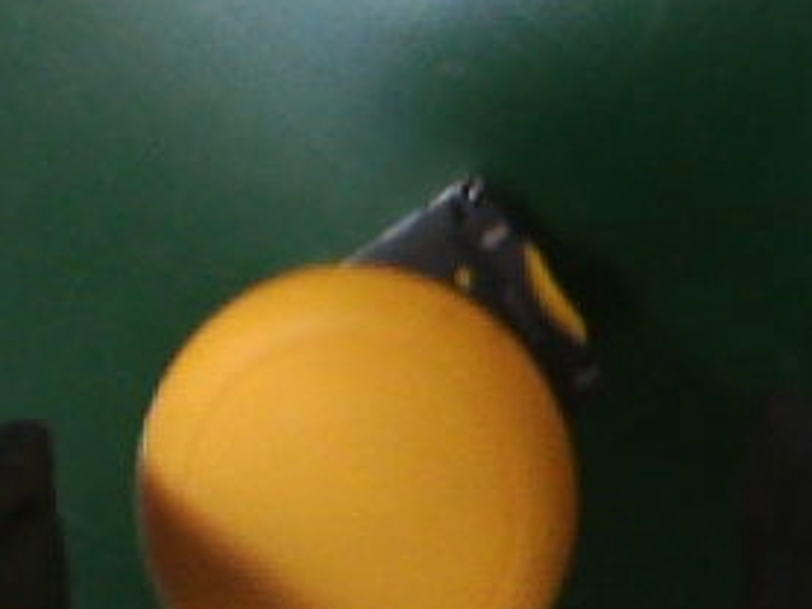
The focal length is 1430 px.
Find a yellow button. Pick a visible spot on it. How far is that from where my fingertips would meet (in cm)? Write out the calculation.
Where the fingertips would meet: at (417, 519), depth ~ 11.7 cm
Yellow button: at (356, 461), depth ~ 11.4 cm
Ahead = object depth - fingertip depth = 11.4 - 11.7 = -0.3 cm
Right of the fingertips ~ -0.5 cm
Down from the fingertips ~ -0.5 cm
Distance = sqrt(ahead**2 + right**2 + down**2) = sqrt((-0.3)**2 + (-0.5)**2 + (-0.5)**2) = 0.8 cm
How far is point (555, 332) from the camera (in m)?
0.169
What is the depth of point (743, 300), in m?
0.185
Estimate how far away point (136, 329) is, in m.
0.196
